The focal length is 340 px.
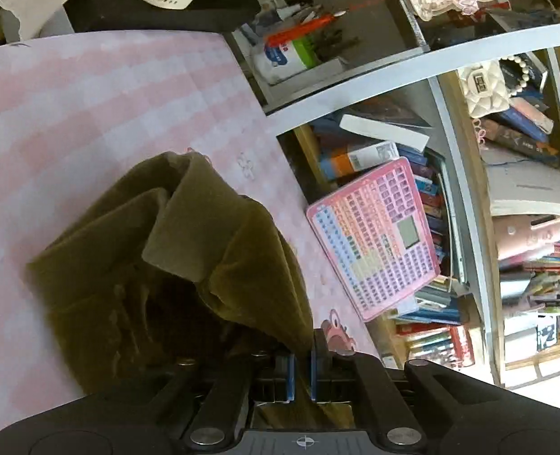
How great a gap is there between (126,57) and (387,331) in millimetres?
775

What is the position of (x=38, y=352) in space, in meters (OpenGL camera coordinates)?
(-0.136, -0.065, -0.141)

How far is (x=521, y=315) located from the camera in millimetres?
637

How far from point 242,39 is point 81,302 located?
572mm

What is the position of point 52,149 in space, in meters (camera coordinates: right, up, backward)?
(-0.156, 0.056, -0.187)

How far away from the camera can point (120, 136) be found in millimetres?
252

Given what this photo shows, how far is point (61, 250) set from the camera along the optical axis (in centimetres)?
15.1

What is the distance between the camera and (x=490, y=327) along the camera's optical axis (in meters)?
0.789

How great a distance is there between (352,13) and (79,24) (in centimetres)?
64.1

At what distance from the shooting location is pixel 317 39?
65.5 centimetres

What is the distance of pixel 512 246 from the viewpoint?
22.90 inches

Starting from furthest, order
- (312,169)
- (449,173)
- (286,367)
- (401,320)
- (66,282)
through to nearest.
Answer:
1. (401,320)
2. (449,173)
3. (312,169)
4. (66,282)
5. (286,367)

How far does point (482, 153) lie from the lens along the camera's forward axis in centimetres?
56.4

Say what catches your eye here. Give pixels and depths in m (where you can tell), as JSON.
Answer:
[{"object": "pink keyboard toy", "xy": [375, 239], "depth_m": 0.645}, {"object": "pink checked cloth", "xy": [59, 118], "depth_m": 0.196}, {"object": "olive-brown garment", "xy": [161, 270]}, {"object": "bookshelf", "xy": [486, 199], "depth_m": 0.554}]

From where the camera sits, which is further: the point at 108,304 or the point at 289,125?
the point at 289,125

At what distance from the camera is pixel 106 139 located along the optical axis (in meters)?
0.237

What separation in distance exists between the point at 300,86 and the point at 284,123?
9.7 centimetres

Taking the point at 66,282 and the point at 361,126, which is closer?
the point at 66,282
